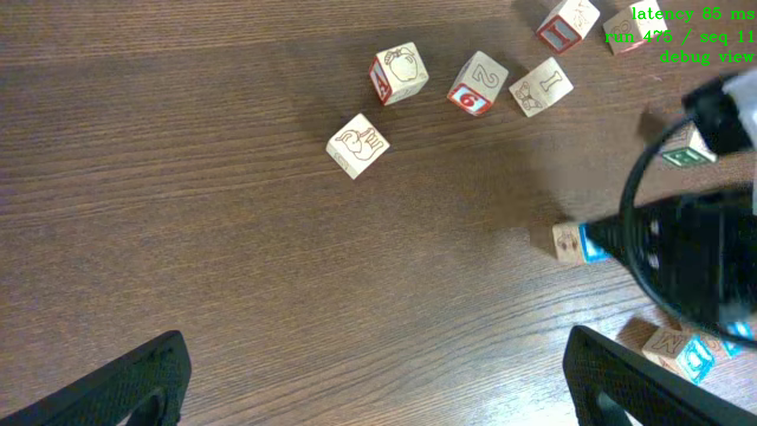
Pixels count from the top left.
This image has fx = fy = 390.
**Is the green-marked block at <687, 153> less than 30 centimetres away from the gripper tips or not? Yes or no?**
no

